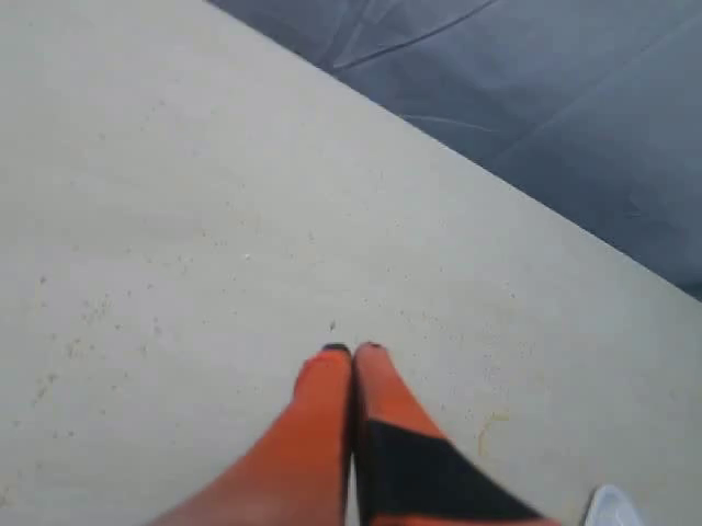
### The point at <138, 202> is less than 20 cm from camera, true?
no

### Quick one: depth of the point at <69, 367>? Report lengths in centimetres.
22.3

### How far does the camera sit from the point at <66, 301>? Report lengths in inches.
9.2

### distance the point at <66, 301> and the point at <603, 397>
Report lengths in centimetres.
45.0

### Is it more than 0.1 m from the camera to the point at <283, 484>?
no

